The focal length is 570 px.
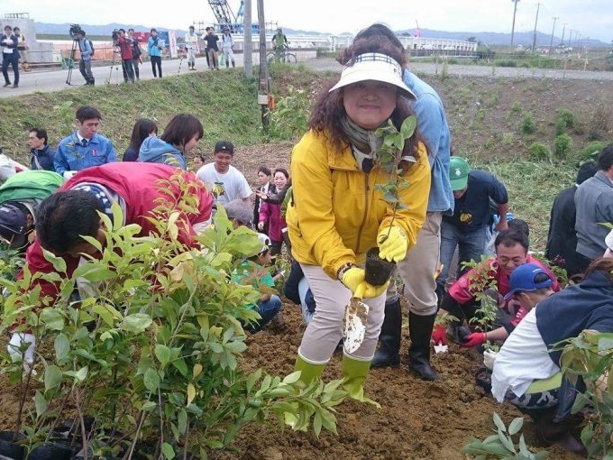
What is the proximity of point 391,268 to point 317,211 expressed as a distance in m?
0.38

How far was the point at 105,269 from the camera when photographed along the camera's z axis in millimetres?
1569

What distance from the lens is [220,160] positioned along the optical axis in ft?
17.7

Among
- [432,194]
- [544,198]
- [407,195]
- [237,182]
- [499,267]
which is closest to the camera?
[407,195]

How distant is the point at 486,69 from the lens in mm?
19724

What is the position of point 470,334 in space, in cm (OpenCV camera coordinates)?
(105, 67, 362)

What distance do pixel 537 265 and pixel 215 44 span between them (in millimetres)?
17137

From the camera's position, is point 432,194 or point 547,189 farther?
point 547,189

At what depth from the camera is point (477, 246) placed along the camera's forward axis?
4.38 metres

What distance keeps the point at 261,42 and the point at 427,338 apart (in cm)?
1304

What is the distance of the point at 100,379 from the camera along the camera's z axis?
1827 millimetres

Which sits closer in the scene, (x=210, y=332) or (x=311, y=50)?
(x=210, y=332)

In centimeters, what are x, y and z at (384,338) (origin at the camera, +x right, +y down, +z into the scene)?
(44, 61, 320)

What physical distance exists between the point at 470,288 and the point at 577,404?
198 centimetres

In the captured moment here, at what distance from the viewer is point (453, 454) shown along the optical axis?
8.04 ft

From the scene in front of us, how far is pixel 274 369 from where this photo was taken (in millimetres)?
3106

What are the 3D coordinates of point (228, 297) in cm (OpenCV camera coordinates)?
(-23, 20, 166)

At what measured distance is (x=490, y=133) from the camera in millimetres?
14526

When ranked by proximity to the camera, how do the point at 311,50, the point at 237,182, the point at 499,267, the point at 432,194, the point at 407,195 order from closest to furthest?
1. the point at 407,195
2. the point at 432,194
3. the point at 499,267
4. the point at 237,182
5. the point at 311,50

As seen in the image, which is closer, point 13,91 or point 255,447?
point 255,447

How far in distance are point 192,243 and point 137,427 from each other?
70cm

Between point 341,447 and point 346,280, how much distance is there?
2.74 ft

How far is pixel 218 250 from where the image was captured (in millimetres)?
1694
